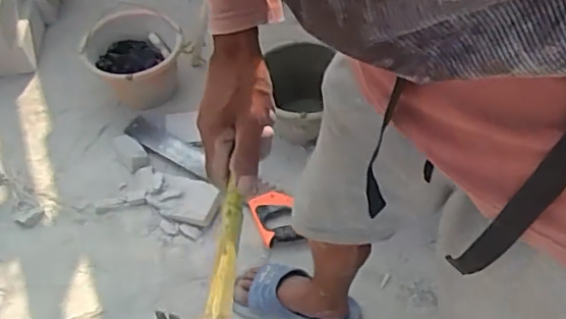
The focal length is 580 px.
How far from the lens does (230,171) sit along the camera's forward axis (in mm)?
540

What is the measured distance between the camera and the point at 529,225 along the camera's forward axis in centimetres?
43.5

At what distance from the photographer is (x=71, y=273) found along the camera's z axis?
1.175m

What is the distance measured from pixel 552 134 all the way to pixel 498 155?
5.2cm

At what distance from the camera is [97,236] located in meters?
1.223

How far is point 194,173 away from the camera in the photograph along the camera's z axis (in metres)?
1.307

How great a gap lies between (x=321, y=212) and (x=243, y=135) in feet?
0.724

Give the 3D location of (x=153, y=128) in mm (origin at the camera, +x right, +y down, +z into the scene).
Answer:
(-299, -71, 1390)

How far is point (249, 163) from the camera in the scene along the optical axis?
528 millimetres

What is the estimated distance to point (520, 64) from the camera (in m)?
0.299

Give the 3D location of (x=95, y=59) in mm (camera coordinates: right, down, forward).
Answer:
(-431, -231, 1389)

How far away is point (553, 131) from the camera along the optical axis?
38.0 cm

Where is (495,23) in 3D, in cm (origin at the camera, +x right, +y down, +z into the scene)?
(10.7, -6.8, 28.6)

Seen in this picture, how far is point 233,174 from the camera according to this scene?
53.8 centimetres

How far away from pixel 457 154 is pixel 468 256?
0.307 feet
